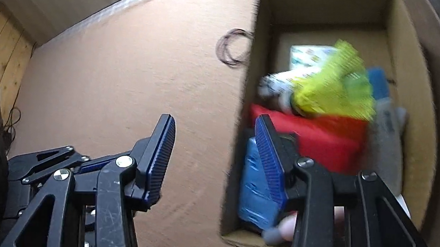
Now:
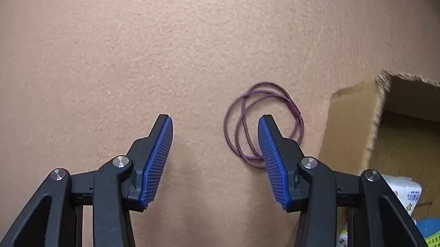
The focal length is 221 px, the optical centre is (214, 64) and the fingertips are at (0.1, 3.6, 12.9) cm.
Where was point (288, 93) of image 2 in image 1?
[246, 31]
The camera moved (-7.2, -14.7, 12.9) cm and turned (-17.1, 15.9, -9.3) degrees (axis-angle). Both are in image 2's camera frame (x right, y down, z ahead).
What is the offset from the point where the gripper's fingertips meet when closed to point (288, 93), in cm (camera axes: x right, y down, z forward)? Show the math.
Match in image 1: (246, 31)
Lens distortion: small
With the camera's turn undone = (246, 31) rotated by (17.1, -15.9, 9.3) degrees = (195, -40)
Disparity in y = -40 − 93 = -133 px
Pixels from centre = -40 − 64 = -104 px
Depth = (focal length × move down − pixels from centre × move ahead) / disparity = (221 × (-14.7) − (-104) × 12.9) / (-133) = (-3248.7 − (-1341.6)) / (-133) = -1907.1 / (-133) = 14.3 cm
Right of the camera ≈ 5.1 cm
Down from the camera ≈ 2.0 cm
Offset = (right, down, depth) − fingertips = (5.1, 2.0, 14.3) − (0.1, 3.6, 12.9) = (5.0, -1.6, 1.4) cm
Would the fingertips close on that exact spot? no
